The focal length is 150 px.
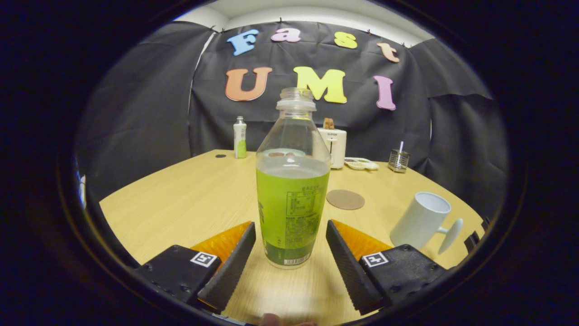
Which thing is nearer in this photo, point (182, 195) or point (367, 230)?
point (367, 230)

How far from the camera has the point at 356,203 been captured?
29.2cm

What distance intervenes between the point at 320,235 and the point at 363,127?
30.80 inches

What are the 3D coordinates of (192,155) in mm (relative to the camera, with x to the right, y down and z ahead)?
(-674, -84, 803)

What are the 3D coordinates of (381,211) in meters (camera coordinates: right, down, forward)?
(0.185, 0.109, 0.252)

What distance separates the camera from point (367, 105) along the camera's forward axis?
0.725 metres

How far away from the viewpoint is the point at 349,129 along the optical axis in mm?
775

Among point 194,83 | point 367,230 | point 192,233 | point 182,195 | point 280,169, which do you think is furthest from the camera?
point 194,83

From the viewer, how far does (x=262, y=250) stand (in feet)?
0.533

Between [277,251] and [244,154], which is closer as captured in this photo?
[277,251]

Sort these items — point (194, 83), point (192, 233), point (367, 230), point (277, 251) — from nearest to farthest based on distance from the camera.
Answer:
point (277, 251)
point (192, 233)
point (367, 230)
point (194, 83)

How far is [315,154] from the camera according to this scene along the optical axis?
104 millimetres

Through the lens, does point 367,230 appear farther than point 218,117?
No

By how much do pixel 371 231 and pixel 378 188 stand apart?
0.715 ft

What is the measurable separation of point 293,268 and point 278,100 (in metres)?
0.846

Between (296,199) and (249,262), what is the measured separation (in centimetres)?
12.9

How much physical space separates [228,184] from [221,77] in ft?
2.750

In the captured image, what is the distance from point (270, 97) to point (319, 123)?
33.5 centimetres

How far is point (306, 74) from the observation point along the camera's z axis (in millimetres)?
705

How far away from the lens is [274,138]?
106mm

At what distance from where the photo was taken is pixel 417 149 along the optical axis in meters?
0.764

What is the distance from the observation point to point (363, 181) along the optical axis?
0.434 meters

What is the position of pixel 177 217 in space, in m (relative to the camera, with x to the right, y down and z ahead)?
(-0.214, 0.108, 0.185)
